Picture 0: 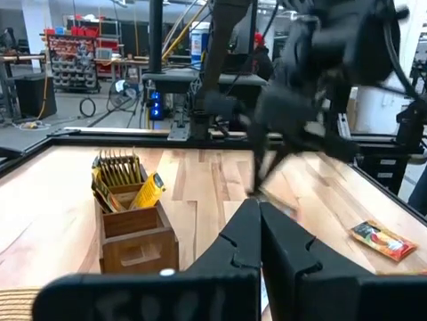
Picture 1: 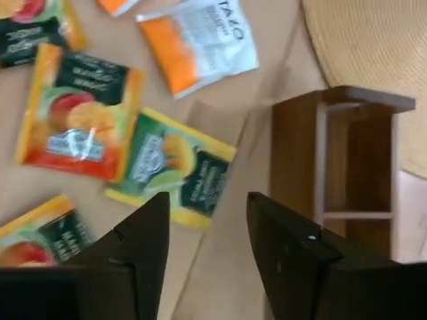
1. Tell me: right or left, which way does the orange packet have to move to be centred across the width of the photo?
right
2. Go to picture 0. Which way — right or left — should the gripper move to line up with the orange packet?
right
